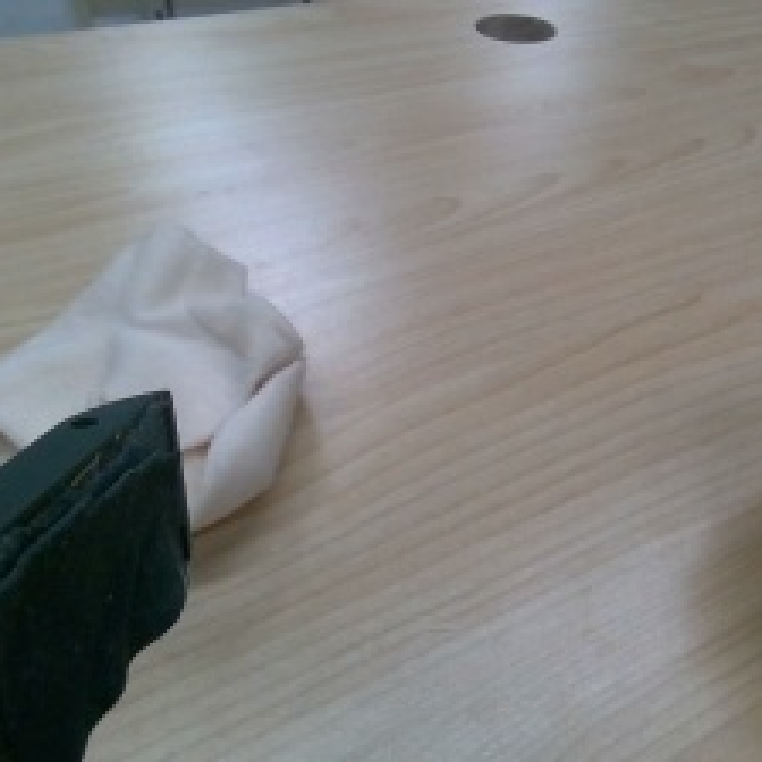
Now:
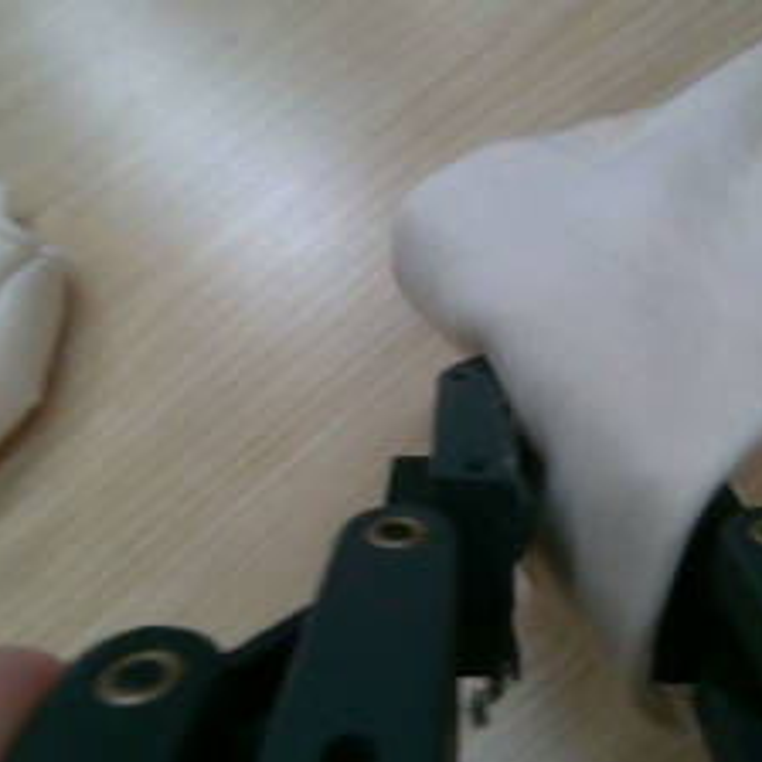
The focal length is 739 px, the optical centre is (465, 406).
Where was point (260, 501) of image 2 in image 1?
[467, 653]
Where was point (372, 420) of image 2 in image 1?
[574, 610]
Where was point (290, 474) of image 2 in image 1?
[497, 636]
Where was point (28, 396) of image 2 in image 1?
[265, 481]
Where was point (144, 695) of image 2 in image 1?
on the gripper
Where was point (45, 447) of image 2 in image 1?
[256, 529]
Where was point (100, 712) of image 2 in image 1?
on the gripper
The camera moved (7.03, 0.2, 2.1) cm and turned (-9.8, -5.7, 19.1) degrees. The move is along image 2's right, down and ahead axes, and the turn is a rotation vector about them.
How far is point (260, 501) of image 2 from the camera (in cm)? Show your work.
Same point in image 1: (467, 653)
Lens distortion: small
With the camera's turn undone = (467, 653) rotated by (9.8, 5.7, -19.1) degrees = (596, 497)
Shift in x = 596 − 260 = 336 px
Pixels from centre = 596 − 465 = 131 px
Depth = (focal length × move right − pixels from centre × move ahead) ÷ shift = (739 × 7.03 − 131 × 2.1) ÷ 336 = (5195.17 − 275.1) ÷ 336 = 4920.07 ÷ 336 = 14.6 cm
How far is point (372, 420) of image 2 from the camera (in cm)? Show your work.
Same point in image 1: (574, 610)
Lens distortion: small
With the camera's turn undone = (574, 610) rotated by (9.8, 5.7, -19.1) degrees = (686, 426)
Shift in x = 686 − 372 = 314 px
Pixels from centre = 686 − 465 = 221 px
Depth = (focal length × move right − pixels from centre × move ahead) ÷ shift = (739 × 7.03 − 221 × 2.1) ÷ 314 = (5195.17 − 464.1) ÷ 314 = 4731.07 ÷ 314 = 15.1 cm
